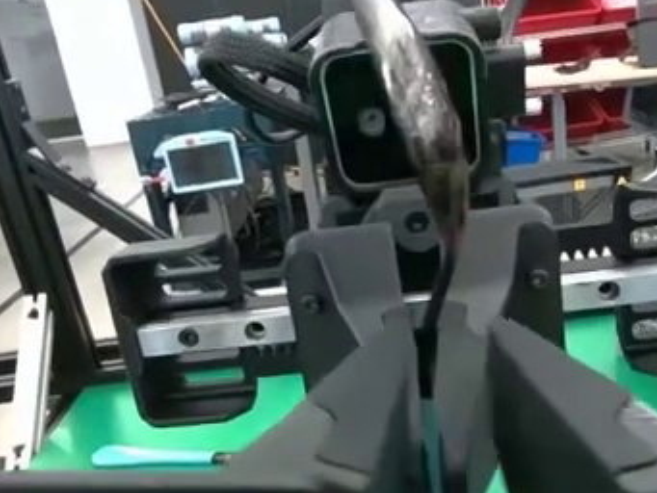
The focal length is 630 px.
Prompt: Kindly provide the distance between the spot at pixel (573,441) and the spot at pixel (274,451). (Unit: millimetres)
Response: 32 mm

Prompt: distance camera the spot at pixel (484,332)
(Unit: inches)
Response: 5.2 in

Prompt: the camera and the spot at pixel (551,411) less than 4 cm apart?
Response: no

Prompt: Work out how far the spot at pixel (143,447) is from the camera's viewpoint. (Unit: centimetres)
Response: 52.0 cm

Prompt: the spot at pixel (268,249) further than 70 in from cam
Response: yes

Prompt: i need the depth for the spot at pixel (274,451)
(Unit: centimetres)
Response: 6.3 cm

